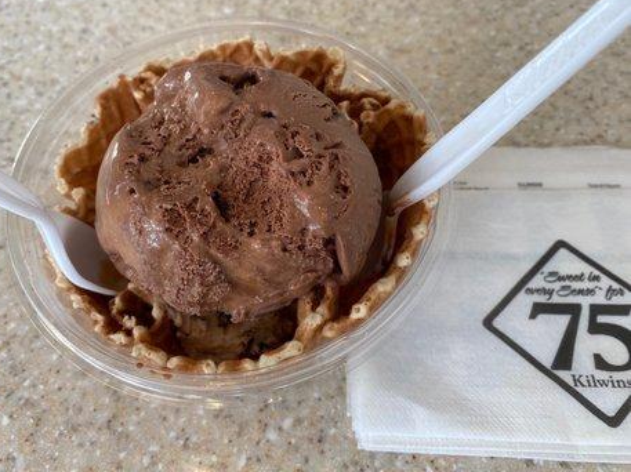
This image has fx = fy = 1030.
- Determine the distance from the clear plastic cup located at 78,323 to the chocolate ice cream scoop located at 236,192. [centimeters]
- 5.5 cm.
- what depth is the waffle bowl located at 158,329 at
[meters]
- 0.269 m.
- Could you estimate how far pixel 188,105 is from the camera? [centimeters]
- 26.6 cm.
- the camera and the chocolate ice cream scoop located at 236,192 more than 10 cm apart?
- Yes.
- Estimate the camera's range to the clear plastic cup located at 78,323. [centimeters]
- 26.9 cm.
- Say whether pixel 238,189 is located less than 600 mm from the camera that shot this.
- Yes.
